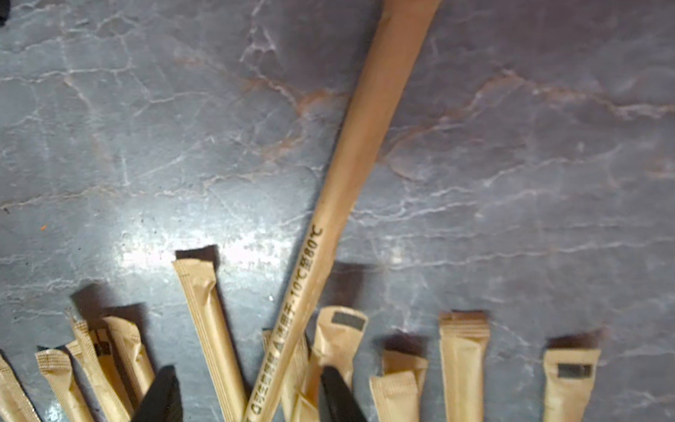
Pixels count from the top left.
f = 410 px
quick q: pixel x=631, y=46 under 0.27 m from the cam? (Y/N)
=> Y
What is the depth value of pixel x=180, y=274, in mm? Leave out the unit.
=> 134
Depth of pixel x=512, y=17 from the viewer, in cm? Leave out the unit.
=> 10.9
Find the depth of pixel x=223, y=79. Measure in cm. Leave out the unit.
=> 10.7
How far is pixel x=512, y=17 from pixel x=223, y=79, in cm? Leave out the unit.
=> 7.5
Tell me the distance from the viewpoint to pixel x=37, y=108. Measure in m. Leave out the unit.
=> 0.104
